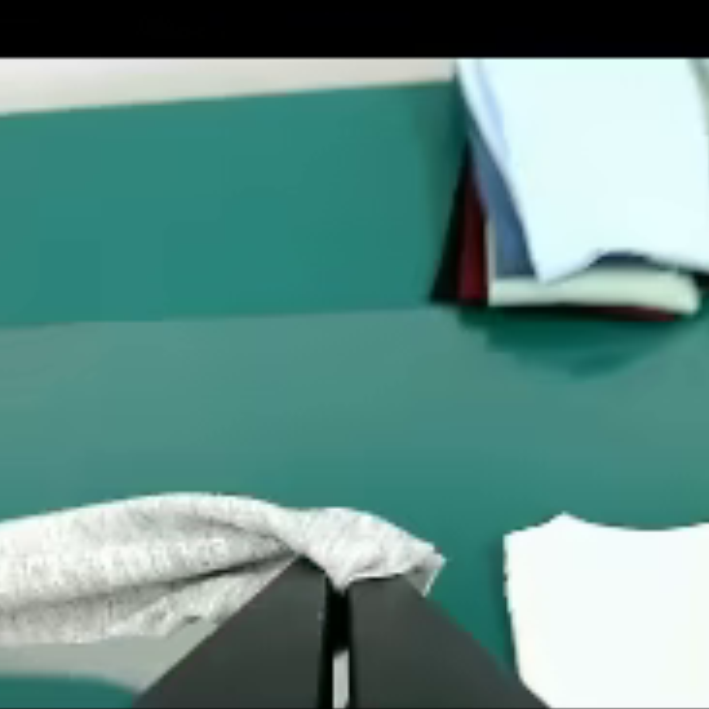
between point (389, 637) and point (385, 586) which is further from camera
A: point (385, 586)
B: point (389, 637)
A
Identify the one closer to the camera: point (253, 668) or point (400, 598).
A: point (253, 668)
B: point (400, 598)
A
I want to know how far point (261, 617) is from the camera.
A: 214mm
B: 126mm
B
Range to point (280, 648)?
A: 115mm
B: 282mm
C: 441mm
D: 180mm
A
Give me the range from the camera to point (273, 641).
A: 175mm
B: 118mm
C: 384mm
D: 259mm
B
